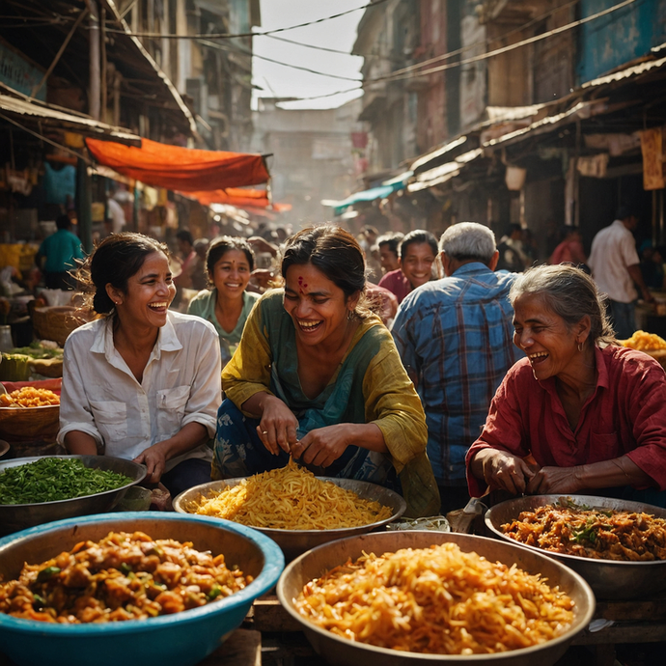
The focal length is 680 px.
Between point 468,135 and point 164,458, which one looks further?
point 468,135

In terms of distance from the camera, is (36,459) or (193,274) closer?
(36,459)

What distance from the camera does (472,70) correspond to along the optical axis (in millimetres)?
19844

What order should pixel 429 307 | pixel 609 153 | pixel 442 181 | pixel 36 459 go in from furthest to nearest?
pixel 442 181
pixel 609 153
pixel 429 307
pixel 36 459

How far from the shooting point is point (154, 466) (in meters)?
3.01

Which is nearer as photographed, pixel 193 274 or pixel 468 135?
pixel 193 274

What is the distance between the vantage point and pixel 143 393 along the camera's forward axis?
336 cm

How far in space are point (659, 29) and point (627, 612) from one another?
10.6 metres

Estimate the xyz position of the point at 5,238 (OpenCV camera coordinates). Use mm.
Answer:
(-4476, -1286, 9250)

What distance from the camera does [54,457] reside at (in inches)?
109

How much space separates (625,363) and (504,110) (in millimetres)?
14700

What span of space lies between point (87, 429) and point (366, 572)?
1920 mm

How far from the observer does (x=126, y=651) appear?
142 centimetres

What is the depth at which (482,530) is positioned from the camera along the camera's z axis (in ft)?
8.45

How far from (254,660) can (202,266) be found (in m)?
9.22

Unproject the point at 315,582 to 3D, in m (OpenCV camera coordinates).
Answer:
(-0.05, 0.68, 1.84)

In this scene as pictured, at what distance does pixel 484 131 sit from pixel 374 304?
11889 mm

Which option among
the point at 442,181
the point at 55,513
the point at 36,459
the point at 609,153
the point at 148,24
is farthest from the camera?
the point at 148,24

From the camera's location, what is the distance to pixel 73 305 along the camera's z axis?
20.9 ft

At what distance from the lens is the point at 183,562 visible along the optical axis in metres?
1.74

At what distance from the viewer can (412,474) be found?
3018 mm

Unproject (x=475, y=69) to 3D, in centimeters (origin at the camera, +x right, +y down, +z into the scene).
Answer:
(409, -755, 1944)

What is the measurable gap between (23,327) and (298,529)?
668cm
